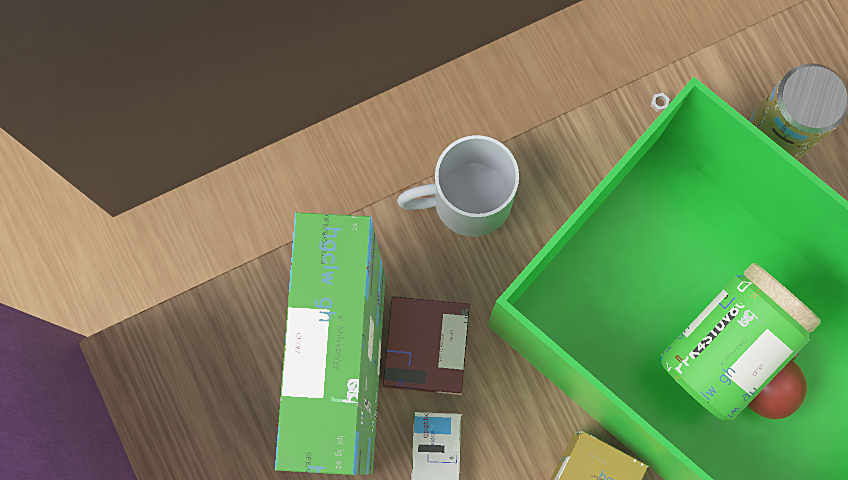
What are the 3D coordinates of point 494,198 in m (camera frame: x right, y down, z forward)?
(0.069, -0.041, 1.190)

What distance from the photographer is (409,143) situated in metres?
1.881

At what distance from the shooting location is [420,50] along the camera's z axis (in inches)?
70.49

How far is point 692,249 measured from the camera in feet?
3.874

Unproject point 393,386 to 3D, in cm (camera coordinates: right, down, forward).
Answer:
(-2.9, 13.8, 113.4)

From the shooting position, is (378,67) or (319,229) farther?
(378,67)

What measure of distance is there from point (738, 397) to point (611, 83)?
93.0 cm

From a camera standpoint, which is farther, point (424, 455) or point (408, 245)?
point (408, 245)

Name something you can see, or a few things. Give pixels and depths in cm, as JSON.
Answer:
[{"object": "can", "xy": [802, 108], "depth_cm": 108.3}, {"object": "box", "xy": [331, 347], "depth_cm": 87.7}]

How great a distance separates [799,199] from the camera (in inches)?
42.21

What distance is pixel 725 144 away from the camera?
109.3 centimetres

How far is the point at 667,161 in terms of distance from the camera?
3.929ft

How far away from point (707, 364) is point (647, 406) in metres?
0.123

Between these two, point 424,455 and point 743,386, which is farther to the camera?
point 424,455

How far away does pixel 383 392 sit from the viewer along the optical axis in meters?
1.159

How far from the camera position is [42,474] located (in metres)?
0.873

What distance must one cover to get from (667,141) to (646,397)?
252 mm

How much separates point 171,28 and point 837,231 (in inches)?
28.93
